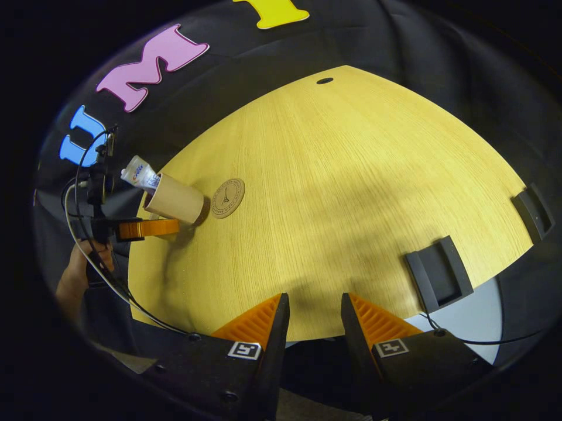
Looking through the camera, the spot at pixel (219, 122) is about 24.8 in away.
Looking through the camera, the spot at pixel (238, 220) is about 12.0 in away.
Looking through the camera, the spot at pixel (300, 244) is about 8.9 in away.
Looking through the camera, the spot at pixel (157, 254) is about 16.8 in away.
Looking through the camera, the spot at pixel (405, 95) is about 9.9 in away.
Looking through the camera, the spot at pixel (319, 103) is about 14.4 in away.
